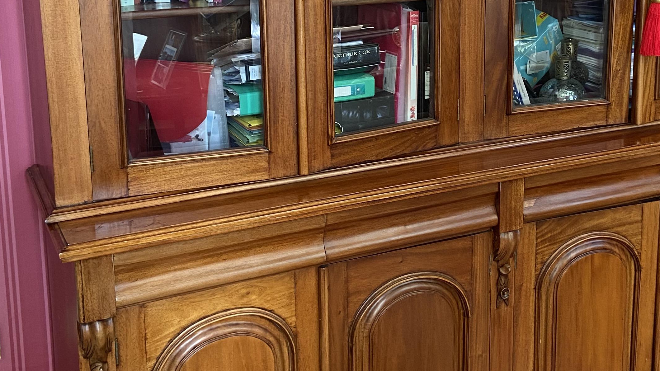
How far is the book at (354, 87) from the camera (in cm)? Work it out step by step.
Edges: (333, 85), (374, 85)
Physical size ≈ 8.8 cm
Size in the image = 374 - 333 = 41 px
Focal length ≈ 920 px
Depth = focal length * physical size / size in the image = 920 * 8.8 / 41 = 197.5 cm
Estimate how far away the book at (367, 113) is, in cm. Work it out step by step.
Edges: (334, 118), (394, 106)
Physical size ≈ 13.1 cm
Size in the image = sqrt((394 - 334)^2 + (118 - 106)^2) = 61 px
Depth = focal length * physical size / size in the image = 920 * 13.1 / 61 = 197.6 cm
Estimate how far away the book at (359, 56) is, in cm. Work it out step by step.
Edges: (333, 57), (380, 55)
Physical size ≈ 9.9 cm
Size in the image = sqrt((380 - 333)^2 + (57 - 55)^2) = 47 px
Depth = focal length * physical size / size in the image = 920 * 9.9 / 47 = 193.8 cm
